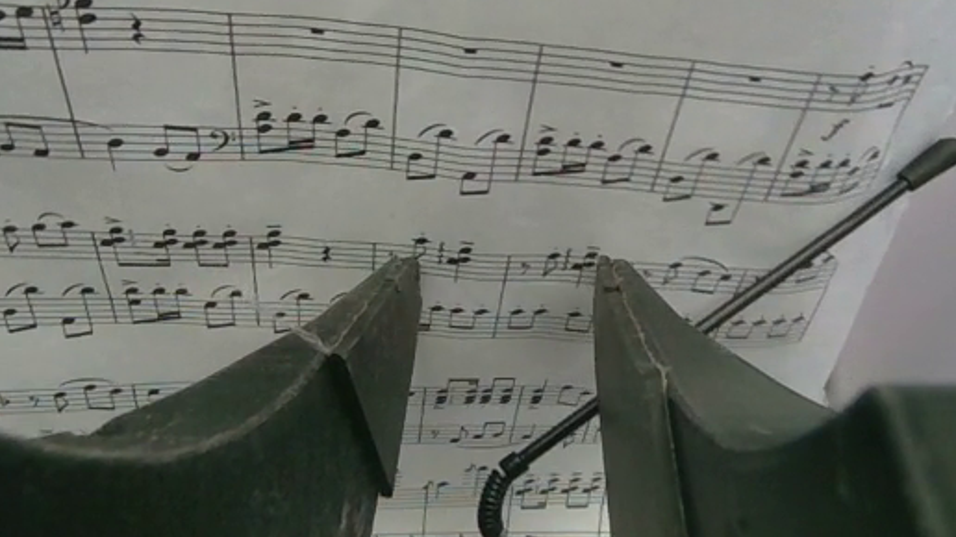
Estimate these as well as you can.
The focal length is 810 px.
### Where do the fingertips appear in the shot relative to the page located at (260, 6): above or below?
below

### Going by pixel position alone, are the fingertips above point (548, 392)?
yes

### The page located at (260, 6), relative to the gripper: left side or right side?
left

